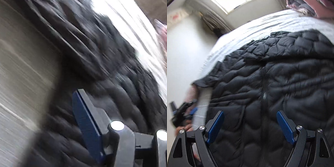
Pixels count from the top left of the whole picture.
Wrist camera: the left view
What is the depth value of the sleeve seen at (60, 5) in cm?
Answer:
about 26.5 cm
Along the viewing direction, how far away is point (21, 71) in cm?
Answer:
about 21.1 cm
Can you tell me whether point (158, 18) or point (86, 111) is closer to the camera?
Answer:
point (86, 111)
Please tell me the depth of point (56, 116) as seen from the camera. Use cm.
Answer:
about 21.1 cm
